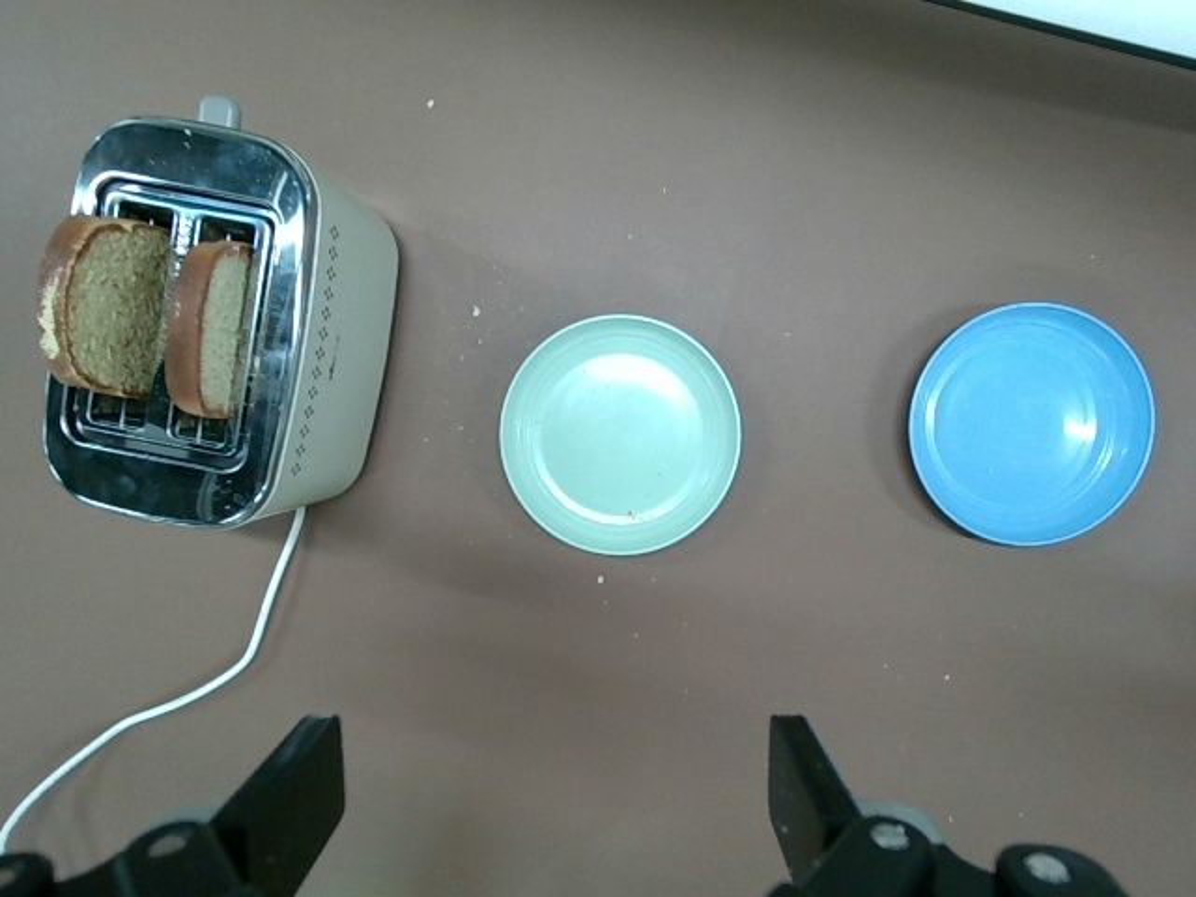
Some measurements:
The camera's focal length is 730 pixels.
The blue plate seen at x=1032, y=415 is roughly 0.20 m across.
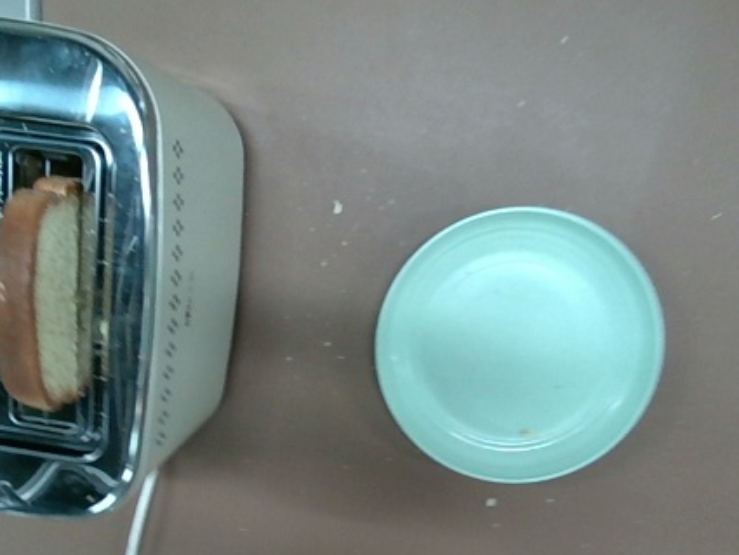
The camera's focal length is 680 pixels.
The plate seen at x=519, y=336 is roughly 0.20 m across.
